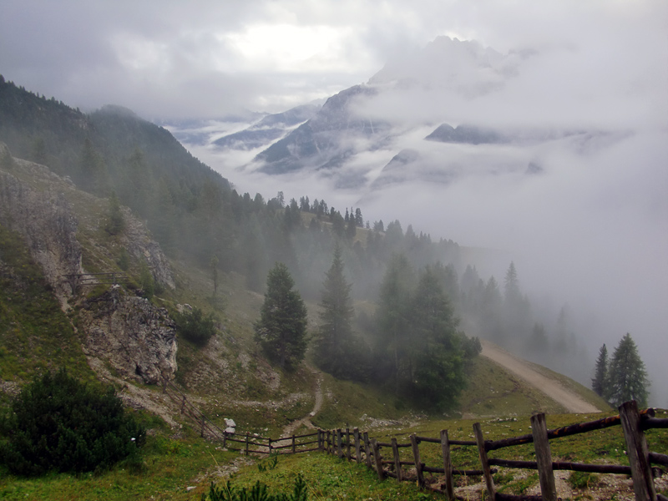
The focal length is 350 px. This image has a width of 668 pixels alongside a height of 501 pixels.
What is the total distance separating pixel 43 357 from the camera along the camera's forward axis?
24656 mm

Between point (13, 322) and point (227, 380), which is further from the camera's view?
point (227, 380)

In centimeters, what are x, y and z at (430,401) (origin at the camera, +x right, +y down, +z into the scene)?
(1244, 1944, 4538)

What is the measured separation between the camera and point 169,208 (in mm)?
73625

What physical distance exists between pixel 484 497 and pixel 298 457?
1493 cm

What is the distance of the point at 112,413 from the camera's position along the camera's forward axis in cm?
1830

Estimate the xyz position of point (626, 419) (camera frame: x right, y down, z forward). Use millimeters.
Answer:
(4231, 2444, 5086)

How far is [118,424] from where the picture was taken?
59.2 ft

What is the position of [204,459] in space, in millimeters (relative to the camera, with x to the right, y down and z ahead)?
(-8147, 13210, 22219)

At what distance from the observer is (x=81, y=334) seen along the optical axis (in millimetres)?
28312

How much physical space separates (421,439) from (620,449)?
9.61 m

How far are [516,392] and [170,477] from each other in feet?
171

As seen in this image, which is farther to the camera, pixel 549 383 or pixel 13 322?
pixel 549 383

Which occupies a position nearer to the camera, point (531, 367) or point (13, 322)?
point (13, 322)

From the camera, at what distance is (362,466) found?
15.4m

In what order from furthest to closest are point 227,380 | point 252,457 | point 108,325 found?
point 227,380 > point 108,325 > point 252,457

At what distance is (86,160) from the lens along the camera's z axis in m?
72.2

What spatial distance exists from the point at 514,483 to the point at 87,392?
63.9 ft

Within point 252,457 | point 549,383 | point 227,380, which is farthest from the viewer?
point 549,383

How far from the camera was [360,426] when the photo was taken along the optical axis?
3812 centimetres

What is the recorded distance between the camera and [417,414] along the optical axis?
43.8 m

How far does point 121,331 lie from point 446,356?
1399 inches

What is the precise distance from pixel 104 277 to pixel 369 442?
103 ft
